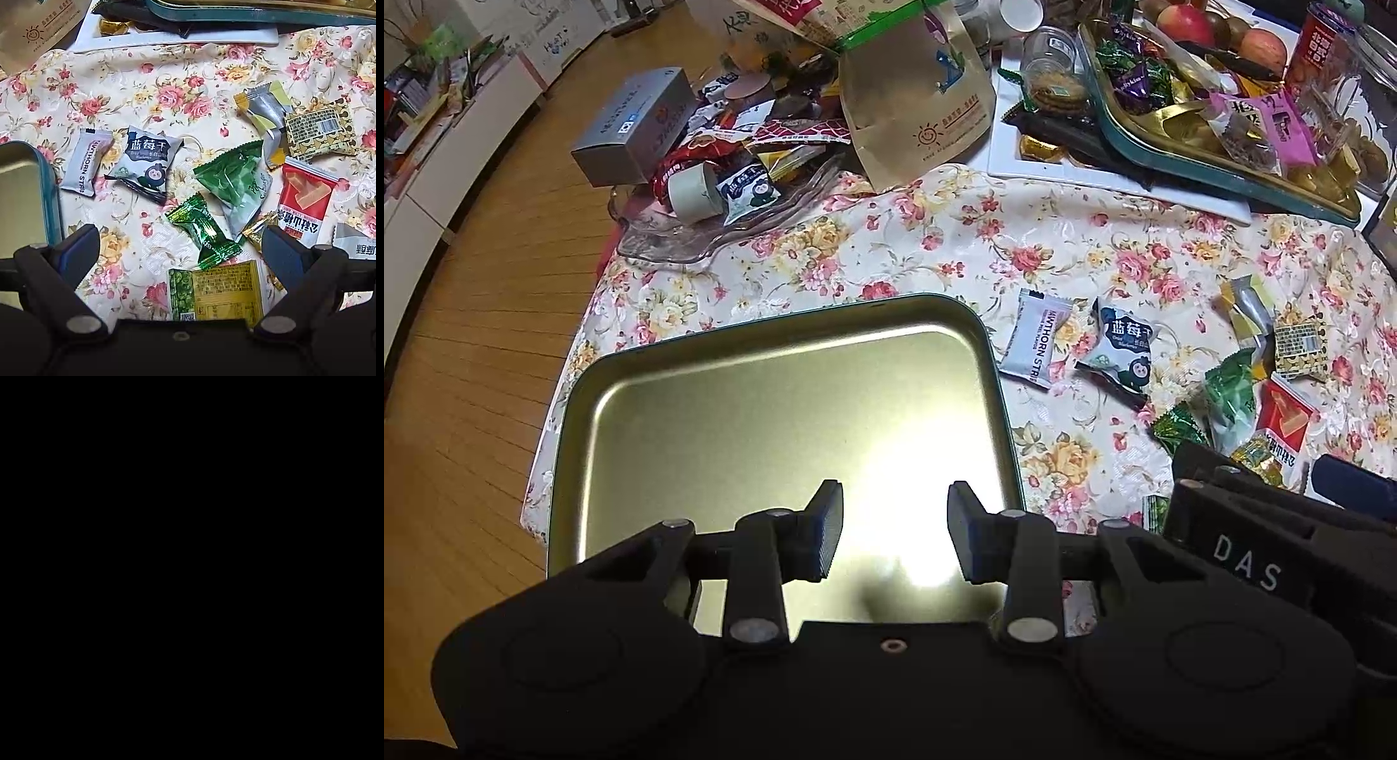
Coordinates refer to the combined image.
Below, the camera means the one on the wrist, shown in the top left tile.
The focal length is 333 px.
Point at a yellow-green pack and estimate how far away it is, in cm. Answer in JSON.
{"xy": [219, 294], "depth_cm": 21.7}
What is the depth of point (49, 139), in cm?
31.0
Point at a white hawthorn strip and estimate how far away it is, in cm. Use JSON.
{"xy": [85, 169], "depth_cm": 27.4}
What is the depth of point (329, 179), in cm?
24.9
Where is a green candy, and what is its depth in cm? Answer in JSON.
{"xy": [204, 230], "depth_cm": 23.7}
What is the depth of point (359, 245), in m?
0.211
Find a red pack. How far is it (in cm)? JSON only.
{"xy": [304, 198], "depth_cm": 24.2}
